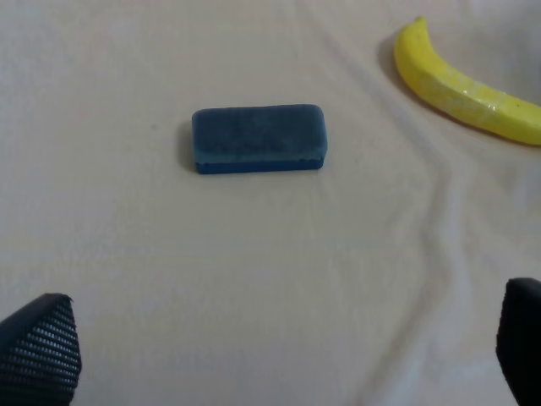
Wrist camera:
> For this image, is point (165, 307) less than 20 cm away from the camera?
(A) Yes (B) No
(B) No
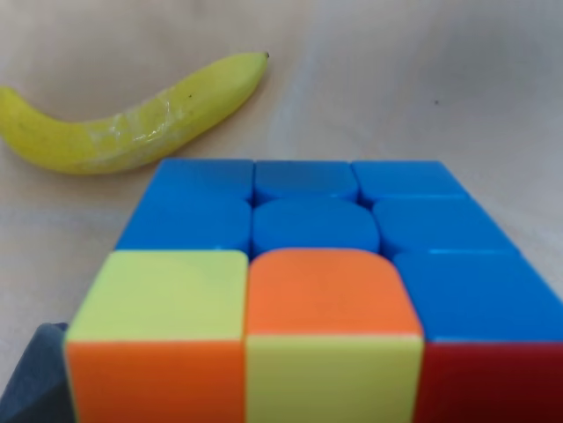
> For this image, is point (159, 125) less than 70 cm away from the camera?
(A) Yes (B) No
(A) Yes
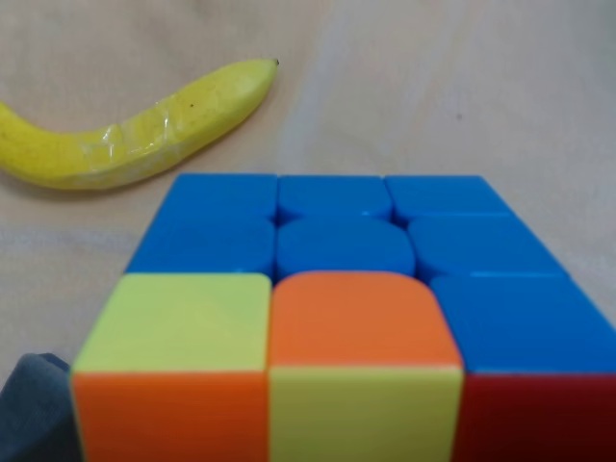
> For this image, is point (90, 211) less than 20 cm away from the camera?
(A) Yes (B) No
(B) No
